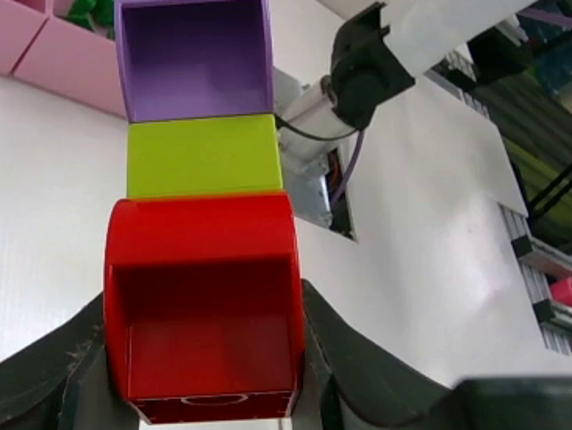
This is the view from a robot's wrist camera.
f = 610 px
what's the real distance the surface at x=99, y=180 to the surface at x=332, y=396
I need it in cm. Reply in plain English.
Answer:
The segment joining the surface at x=99, y=180 and the surface at x=332, y=396 has a length of 42.0 centimetres.
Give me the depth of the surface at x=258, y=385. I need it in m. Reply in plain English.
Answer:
From where the picture was taken, the surface at x=258, y=385 is about 0.111 metres away.
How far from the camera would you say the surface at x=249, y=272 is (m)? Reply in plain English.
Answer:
Along the camera's viewing axis, the surface at x=249, y=272 is 0.114 metres out.
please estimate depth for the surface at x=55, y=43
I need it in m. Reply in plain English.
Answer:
Along the camera's viewing axis, the surface at x=55, y=43 is 0.433 metres out.
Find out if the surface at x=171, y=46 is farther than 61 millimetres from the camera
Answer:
yep
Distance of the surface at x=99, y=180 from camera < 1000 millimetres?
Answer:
yep
